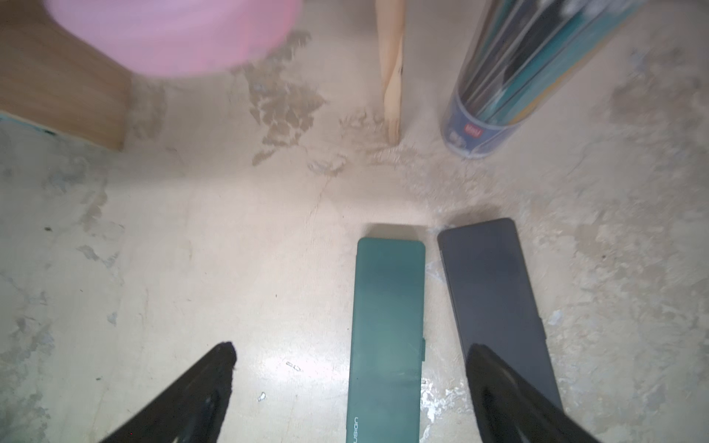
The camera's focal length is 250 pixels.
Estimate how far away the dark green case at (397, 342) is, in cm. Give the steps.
Actual size ≈ 7.2 cm
Endpoints: (352, 340), (424, 344)
Size in the image = √((424 − 352)² + (344 − 340)²) = 72 px
Depth = focal length × actual size / size in the image = 250 × 7.2 / 72 = 25.0 cm
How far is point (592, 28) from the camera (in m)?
0.11
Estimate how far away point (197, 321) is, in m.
0.31
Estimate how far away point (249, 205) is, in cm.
31.2
